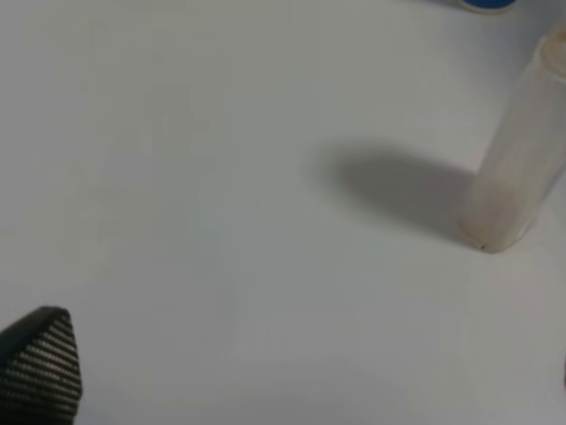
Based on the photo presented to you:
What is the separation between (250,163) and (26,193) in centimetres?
15.7

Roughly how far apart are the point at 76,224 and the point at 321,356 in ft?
0.61

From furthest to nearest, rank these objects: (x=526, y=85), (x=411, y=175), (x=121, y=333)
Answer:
(x=411, y=175), (x=121, y=333), (x=526, y=85)

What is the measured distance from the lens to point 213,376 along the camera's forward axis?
1.093 ft

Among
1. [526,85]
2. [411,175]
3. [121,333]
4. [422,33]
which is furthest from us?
[422,33]

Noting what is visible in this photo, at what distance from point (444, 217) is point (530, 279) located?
6.5 centimetres

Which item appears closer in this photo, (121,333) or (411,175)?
(121,333)

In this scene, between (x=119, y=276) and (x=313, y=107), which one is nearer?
(x=119, y=276)

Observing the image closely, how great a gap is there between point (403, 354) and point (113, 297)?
0.17 meters

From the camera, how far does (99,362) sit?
0.34m

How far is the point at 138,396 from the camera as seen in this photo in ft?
1.07

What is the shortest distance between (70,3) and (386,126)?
12.76 inches

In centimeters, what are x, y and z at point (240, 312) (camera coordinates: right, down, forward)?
(-2.5, 5.9, 35.7)

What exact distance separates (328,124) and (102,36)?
0.23 metres

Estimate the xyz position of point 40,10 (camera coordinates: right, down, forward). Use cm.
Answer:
(-22.5, -18.7, 55.6)

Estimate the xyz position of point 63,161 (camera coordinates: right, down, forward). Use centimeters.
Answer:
(-16.0, -3.7, 43.8)

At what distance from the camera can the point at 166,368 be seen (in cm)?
33.6

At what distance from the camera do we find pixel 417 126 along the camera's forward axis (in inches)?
17.79

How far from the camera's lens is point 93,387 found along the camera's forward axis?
0.33 m

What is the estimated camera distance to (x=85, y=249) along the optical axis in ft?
1.27

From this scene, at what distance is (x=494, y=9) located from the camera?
1.713 ft

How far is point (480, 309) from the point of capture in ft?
1.17
